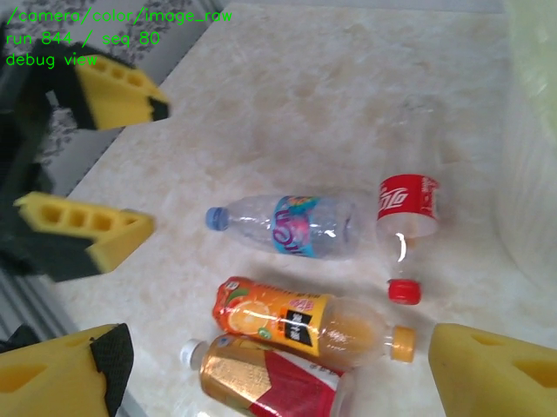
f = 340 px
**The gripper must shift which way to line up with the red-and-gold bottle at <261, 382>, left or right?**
Left

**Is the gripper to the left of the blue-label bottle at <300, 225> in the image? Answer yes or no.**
Yes

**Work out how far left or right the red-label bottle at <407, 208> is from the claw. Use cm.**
Right 13 cm

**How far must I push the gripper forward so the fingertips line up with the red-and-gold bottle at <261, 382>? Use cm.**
14 cm

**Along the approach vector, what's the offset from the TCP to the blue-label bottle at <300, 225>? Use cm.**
25 cm

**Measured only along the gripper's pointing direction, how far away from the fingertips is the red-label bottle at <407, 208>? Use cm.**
23 cm

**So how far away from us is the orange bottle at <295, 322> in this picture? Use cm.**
33 cm

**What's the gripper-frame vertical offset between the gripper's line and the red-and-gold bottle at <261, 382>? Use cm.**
Down 20 cm

